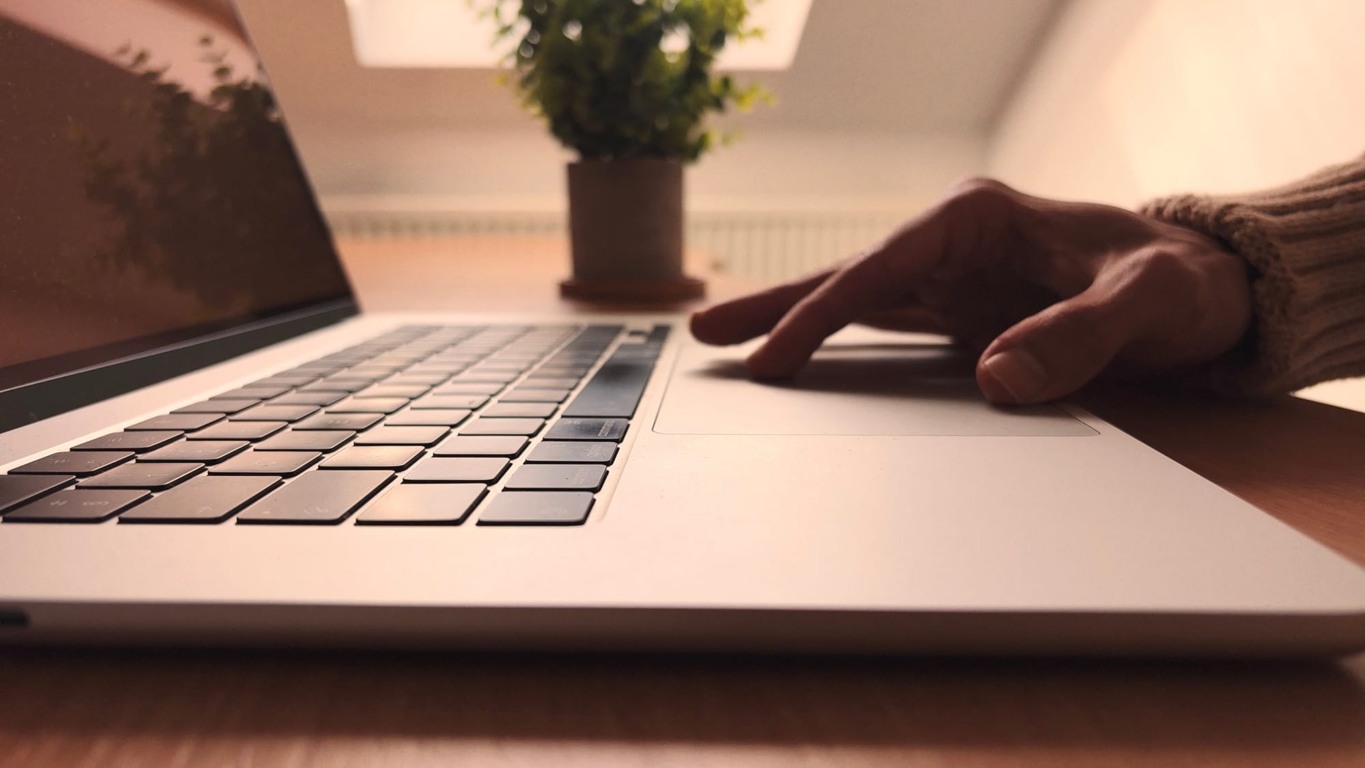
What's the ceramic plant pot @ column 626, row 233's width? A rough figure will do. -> The ceramic plant pot @ column 626, row 233 has a width of 6 cm.
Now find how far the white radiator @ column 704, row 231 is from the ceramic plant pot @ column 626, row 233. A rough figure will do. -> Going straight from the ceramic plant pot @ column 626, row 233 to the white radiator @ column 704, row 231 covers 56 cm.
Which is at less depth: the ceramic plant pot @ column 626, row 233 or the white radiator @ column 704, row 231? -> Of the ceramic plant pot @ column 626, row 233 and the white radiator @ column 704, row 231, the shallower in depth is the ceramic plant pot.
